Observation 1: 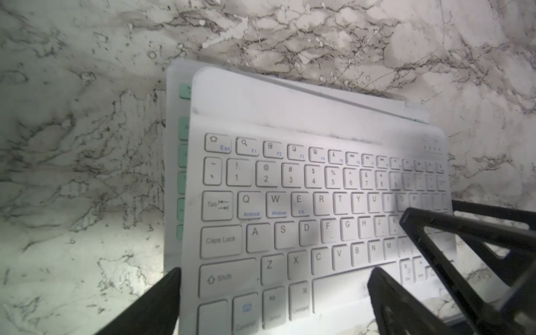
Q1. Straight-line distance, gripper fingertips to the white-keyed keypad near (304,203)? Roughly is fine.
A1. 4 cm.

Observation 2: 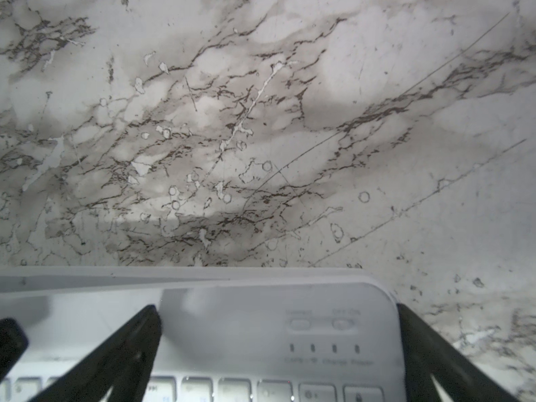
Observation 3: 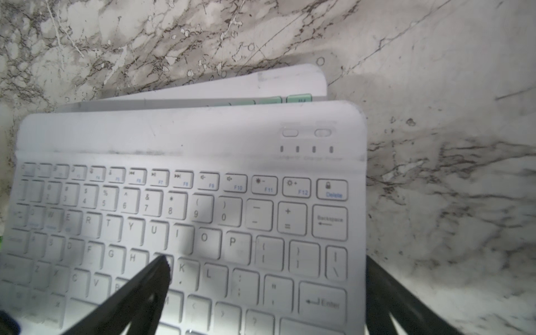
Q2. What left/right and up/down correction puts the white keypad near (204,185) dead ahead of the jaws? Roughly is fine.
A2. 3 cm left, then 3 cm up.

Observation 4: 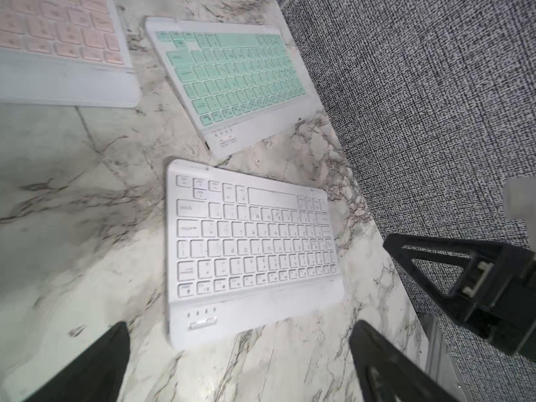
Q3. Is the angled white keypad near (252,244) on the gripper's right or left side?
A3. Right.

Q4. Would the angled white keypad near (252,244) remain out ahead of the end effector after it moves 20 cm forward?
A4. No.

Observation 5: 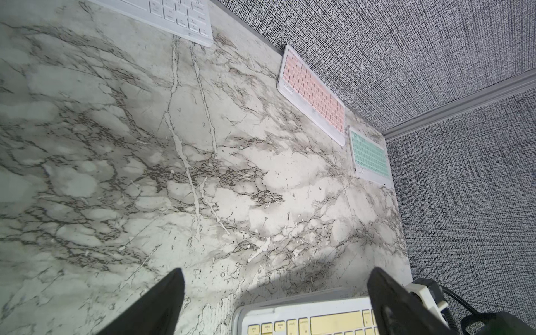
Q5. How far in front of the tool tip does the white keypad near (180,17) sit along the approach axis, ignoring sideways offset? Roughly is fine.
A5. 29 cm.

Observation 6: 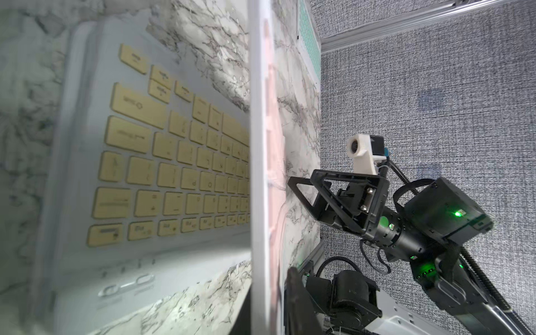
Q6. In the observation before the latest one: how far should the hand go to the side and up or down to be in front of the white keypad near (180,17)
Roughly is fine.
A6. 14 cm left, then 15 cm up.

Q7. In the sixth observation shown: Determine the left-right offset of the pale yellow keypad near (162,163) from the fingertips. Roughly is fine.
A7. 8 cm left.

